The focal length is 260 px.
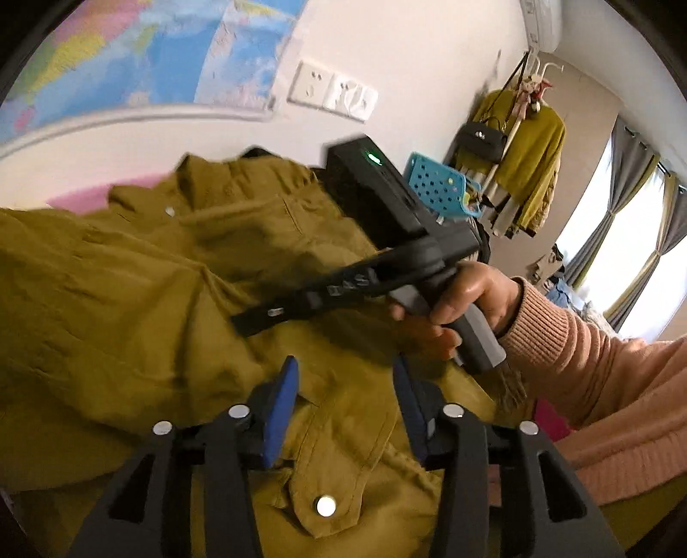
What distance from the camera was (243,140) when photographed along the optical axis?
38.2 centimetres

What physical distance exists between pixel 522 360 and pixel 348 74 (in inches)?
23.32

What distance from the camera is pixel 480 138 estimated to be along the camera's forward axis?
2.838 ft

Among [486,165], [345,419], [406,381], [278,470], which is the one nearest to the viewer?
[406,381]

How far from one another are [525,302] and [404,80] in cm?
68.4

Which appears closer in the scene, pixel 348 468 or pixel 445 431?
pixel 445 431

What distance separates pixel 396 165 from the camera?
0.788m

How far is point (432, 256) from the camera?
0.133 m

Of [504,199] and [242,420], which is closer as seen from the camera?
[242,420]

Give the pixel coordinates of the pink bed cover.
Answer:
(86, 199)

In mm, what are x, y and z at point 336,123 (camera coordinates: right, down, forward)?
(-14, -386, 502)

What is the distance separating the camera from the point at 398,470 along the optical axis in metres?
0.150

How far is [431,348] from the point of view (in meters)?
0.178

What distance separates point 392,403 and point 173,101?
0.456 m

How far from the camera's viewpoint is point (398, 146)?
2.367ft

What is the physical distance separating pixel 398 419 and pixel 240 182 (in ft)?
1.124

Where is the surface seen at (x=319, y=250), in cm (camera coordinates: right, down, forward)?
(-2.6, -5.0, 29.1)

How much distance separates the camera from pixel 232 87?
11.56 inches
